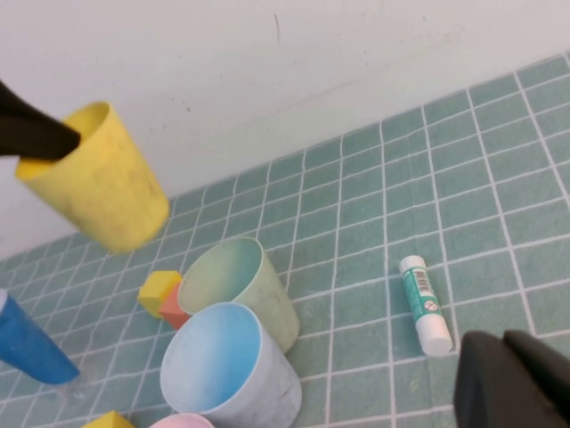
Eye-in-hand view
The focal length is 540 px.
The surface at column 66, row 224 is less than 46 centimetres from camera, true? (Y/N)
N
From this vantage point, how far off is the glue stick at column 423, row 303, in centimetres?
39.0
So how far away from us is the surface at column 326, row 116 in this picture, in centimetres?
62.0
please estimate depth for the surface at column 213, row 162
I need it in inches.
26.4
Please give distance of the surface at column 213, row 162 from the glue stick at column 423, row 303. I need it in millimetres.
363
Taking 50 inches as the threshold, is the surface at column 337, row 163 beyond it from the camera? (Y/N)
N
